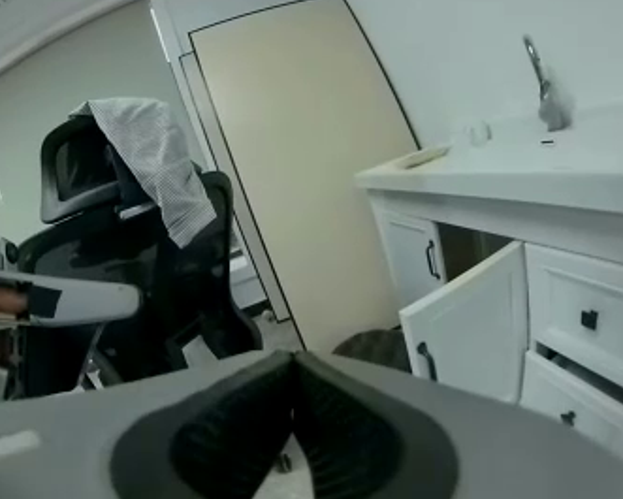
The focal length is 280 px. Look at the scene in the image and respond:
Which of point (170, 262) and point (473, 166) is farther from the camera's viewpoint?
point (170, 262)

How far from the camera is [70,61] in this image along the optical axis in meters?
1.47

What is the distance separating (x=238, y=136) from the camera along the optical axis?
122.7 cm

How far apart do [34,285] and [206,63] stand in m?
1.47

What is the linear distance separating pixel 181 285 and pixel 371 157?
1043 mm

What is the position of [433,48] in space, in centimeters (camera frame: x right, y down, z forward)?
(50.9, -79.2, 92.9)

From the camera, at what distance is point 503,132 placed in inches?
31.83

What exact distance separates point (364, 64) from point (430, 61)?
0.41 m

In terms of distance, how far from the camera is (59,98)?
1.50 meters

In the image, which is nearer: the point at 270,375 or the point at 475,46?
the point at 270,375

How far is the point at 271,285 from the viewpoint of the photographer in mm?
1748

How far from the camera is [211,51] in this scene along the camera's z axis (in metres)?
1.18

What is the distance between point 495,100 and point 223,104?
3.804 ft

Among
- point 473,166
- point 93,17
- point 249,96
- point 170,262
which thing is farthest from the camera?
point 93,17

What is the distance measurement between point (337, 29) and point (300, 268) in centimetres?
128.3

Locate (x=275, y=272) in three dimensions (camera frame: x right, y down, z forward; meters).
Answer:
(-0.160, 0.104, 1.280)

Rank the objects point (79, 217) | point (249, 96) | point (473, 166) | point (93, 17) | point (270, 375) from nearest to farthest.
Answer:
point (270, 375) < point (79, 217) < point (473, 166) < point (249, 96) < point (93, 17)

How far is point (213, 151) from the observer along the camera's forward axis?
1569mm

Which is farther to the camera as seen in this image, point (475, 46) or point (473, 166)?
point (475, 46)

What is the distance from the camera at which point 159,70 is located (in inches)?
63.12

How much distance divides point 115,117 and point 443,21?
112.2 cm

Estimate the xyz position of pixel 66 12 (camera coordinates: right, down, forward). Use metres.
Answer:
(-1.859, -1.742, 1.253)

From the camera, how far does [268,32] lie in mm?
1213
